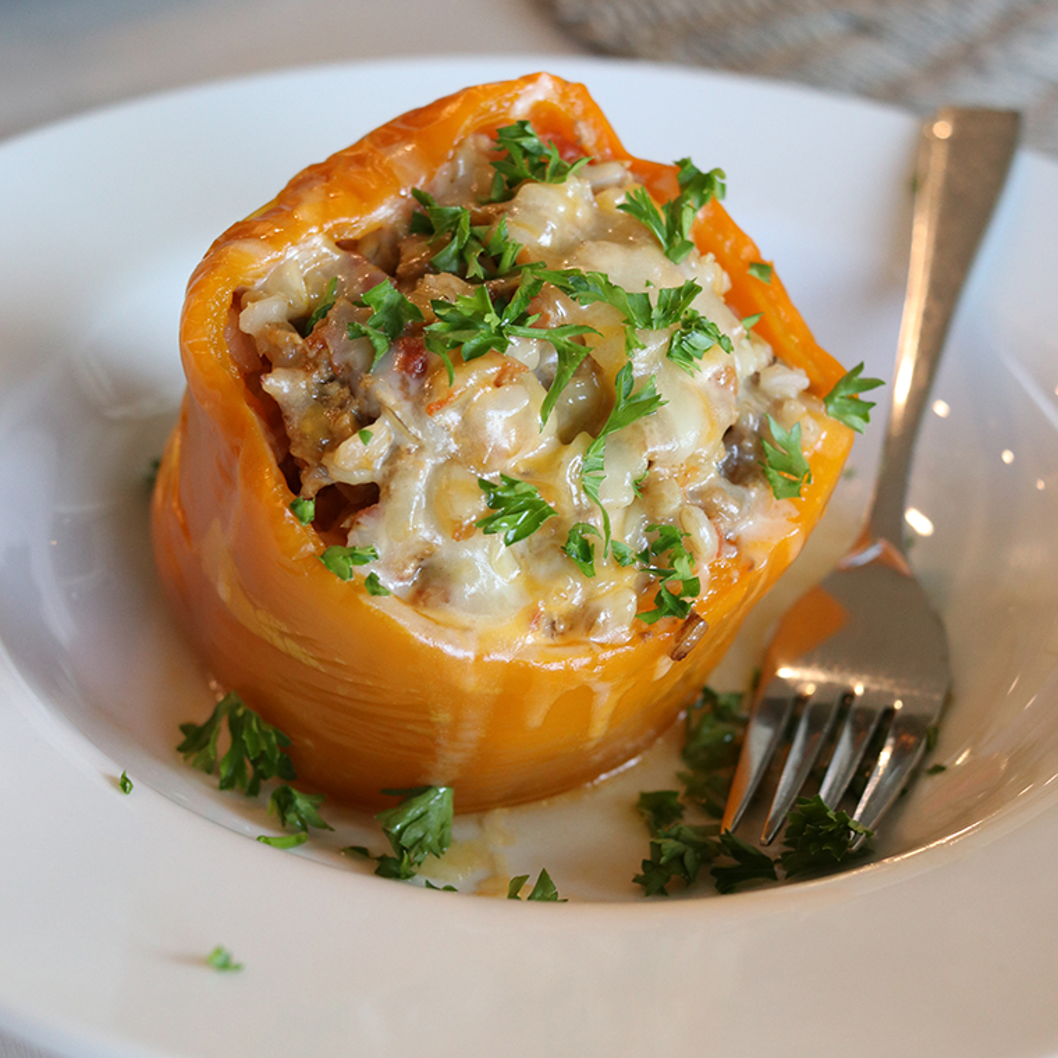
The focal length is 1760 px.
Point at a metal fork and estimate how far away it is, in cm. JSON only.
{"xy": [877, 581], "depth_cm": 26.4}
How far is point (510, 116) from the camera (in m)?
0.236
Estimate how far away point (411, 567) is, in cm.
20.7
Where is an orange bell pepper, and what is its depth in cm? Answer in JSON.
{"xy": [387, 648], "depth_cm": 21.1}
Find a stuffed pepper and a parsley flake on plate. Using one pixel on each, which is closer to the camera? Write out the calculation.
Stuffed pepper: at (487, 447), depth ≈ 20.6 cm
Parsley flake on plate: at (242, 749), depth ≈ 23.3 cm
Compare the depths: 20.6 < 23.3
Closer to the camera: stuffed pepper
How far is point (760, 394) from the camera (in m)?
0.233
